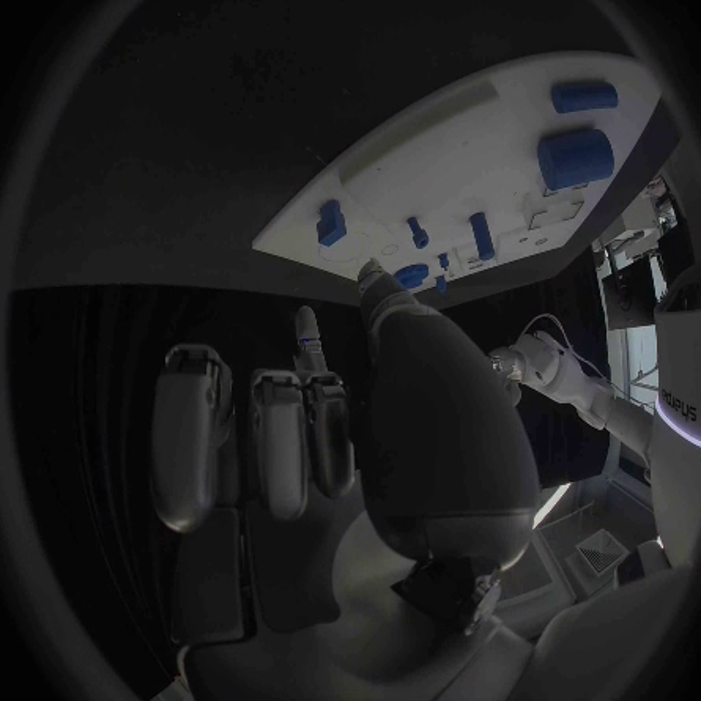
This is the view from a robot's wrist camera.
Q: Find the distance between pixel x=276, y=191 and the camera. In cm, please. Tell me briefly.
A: The distance between the lens and pixel x=276, y=191 is 14.3 centimeters.
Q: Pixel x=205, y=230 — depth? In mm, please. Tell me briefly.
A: In camera coordinates, pixel x=205, y=230 has a depth of 154 millimeters.
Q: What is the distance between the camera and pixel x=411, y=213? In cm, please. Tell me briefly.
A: The distance from the camera to pixel x=411, y=213 is 16.7 centimeters.
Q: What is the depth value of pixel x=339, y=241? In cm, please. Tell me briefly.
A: Looking through the camera, pixel x=339, y=241 is about 22.1 centimeters away.
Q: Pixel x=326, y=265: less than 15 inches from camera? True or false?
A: true
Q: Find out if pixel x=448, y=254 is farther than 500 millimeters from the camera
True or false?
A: false
